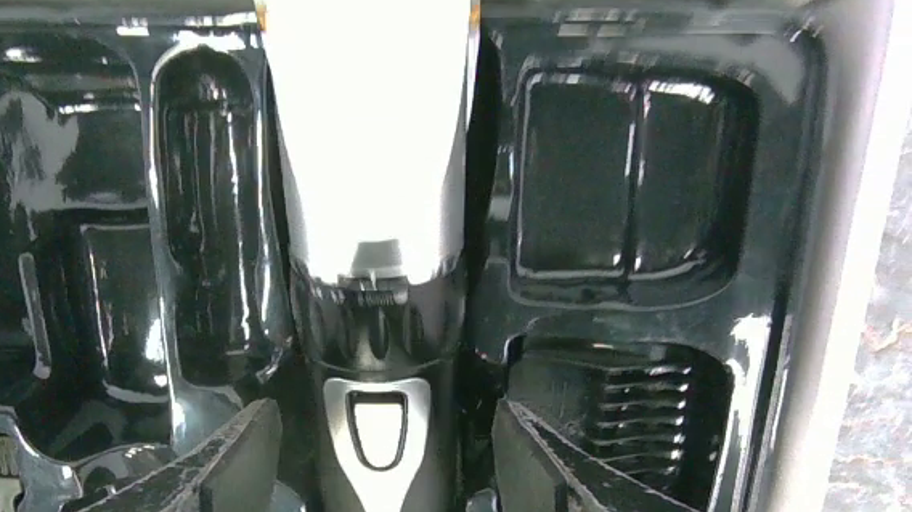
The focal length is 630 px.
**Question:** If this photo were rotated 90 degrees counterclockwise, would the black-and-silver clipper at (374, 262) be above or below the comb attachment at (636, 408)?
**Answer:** below

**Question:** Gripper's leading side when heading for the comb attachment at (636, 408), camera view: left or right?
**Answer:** right

